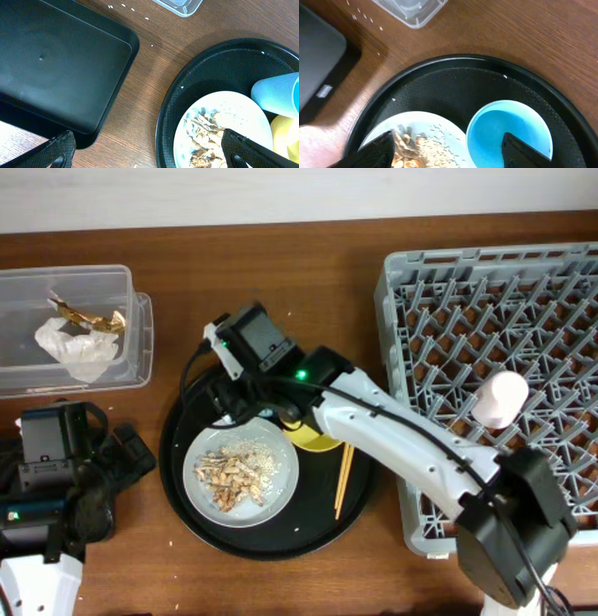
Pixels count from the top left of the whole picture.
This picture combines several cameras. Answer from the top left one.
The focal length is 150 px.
the plate at (234, 112) distance from viewpoint: 0.279 meters
range to the black bin at (47, 70) from gripper tips: 0.225 meters
finger-to-blue cup at (278, 93) gap: 0.240 meters
the round tray at (210, 60) lateral side vs the fingertips: right
forward distance from the fingertips along the gripper's pointing direction to the round tray at (210, 60): 0.202 meters
side shift to align with the plate at (234, 112): 0.157 meters right
